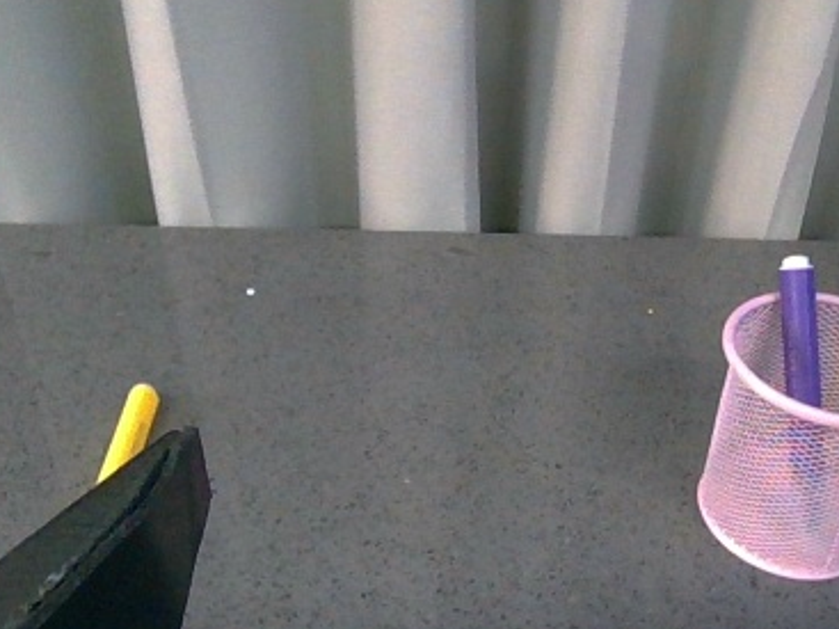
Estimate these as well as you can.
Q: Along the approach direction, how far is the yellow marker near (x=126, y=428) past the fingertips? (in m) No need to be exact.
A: That'd be 0.28 m.
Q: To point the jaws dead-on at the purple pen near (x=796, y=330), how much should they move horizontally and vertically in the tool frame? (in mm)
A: Aligning the claw with the purple pen near (x=796, y=330) in the gripper's own frame takes 130 mm to the right and 153 mm down.
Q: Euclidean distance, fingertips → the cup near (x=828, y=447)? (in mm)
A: Estimated at 288 mm.
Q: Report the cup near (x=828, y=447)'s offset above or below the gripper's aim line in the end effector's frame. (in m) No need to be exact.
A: The TCP, moving up or down in the gripper frame to center on the cup near (x=828, y=447), needs to go 0.17 m down.
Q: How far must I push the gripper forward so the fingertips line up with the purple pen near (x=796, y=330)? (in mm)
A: About 258 mm along the axis.
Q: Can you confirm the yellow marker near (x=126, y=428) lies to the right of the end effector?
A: nope
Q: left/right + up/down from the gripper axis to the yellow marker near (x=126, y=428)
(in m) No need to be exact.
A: Go 0.19 m to the left and 0.22 m down.
